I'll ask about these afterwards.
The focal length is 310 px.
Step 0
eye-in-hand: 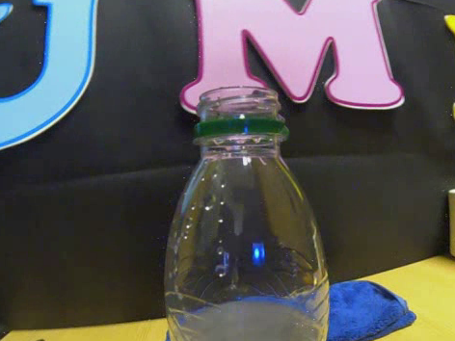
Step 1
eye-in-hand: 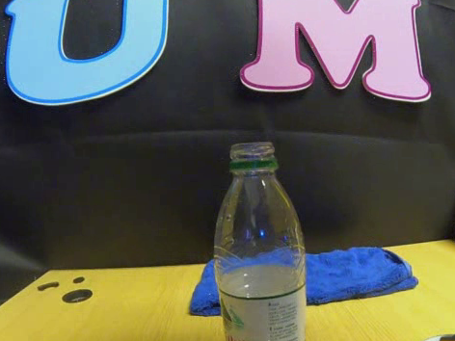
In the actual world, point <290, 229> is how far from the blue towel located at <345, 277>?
Approximately 11.5 inches.
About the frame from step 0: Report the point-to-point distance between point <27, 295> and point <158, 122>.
approx 14.1 inches
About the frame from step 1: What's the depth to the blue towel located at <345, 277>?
Roughly 15.4 inches.
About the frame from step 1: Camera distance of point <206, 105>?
Somewhere near 18.0 inches.
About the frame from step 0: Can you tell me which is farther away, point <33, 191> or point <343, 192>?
Point <343, 192>, it's more distant.
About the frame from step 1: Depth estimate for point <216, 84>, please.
I'd say 17.7 inches.
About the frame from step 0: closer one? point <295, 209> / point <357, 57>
It looks like point <295, 209> is nearer.
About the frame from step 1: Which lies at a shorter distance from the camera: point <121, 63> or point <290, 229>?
Point <290, 229> is nearer the lens.
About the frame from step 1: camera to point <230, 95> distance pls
That's 17.9 inches.
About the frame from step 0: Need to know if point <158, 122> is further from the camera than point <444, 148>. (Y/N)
N.
